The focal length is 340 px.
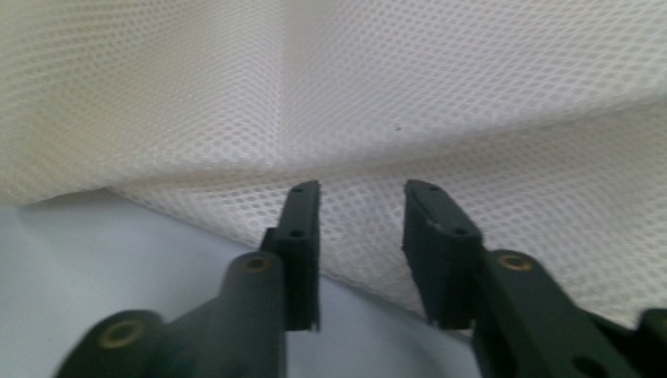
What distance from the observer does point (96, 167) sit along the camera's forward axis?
0.378 feet

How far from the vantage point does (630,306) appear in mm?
93

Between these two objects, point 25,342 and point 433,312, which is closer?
point 433,312

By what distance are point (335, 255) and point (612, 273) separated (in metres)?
0.08

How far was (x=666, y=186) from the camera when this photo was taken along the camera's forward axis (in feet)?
0.35

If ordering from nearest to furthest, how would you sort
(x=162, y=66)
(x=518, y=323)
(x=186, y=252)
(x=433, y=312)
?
(x=518, y=323) < (x=433, y=312) < (x=186, y=252) < (x=162, y=66)

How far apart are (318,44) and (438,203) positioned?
11.3cm

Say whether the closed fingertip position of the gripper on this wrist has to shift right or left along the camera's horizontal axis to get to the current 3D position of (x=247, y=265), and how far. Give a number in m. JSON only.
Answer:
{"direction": "left", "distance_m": 0.026}

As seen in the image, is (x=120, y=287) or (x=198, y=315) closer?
(x=198, y=315)

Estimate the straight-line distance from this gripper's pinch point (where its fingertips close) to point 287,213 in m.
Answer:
0.04

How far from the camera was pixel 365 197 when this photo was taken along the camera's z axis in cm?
11.7

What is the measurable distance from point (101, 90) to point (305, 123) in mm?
84

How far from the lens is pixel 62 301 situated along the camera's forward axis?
0.12 metres

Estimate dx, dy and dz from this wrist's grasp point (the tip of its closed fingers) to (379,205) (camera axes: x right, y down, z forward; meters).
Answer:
(0.007, -0.001, 0.001)

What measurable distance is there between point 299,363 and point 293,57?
131mm

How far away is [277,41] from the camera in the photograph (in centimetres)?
17.1

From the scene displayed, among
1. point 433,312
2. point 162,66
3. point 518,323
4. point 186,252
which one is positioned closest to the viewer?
point 518,323

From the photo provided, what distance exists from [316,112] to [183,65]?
0.232ft

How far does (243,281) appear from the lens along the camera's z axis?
0.208ft

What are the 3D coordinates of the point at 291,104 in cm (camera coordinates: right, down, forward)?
(-1.7, -3.5, 14.3)

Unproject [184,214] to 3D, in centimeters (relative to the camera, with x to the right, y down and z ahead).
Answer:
(-5.0, 0.9, 11.6)

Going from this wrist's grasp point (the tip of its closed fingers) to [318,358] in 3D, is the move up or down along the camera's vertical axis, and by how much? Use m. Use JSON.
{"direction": "down", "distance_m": 0.049}

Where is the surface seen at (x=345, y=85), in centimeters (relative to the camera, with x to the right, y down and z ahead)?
(0.5, -4.3, 14.3)

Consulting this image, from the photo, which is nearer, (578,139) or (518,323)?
(518,323)

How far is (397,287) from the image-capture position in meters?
0.10

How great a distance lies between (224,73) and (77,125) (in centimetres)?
6.1

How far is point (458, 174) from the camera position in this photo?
4.92 inches
